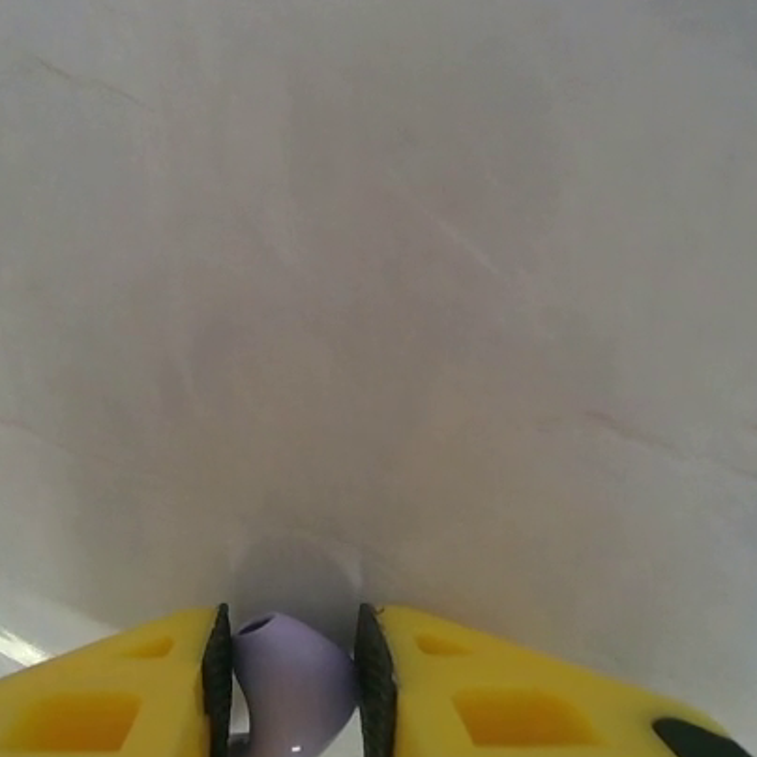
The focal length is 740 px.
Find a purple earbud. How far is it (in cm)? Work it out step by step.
Pixel: (295, 673)
Opposite edges: (246, 700), (354, 703)
Apparent size = sqrt((354 - 246)^2 + (703 - 700)^2) = 108 px
Actual size: about 1.3 cm
Distance = focal length * actual size / apparent size = 740 * 1.3 / 108 = 8.9 cm
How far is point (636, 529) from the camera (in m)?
0.08
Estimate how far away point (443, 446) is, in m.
0.08
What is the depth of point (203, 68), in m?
0.07
